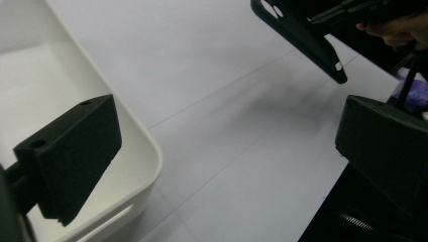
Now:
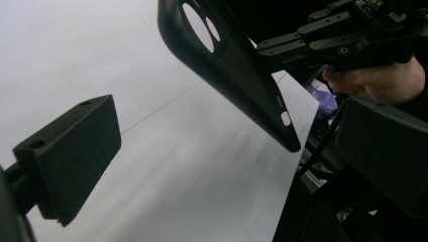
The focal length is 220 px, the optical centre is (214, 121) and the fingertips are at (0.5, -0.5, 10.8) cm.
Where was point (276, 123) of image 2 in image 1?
[329, 67]
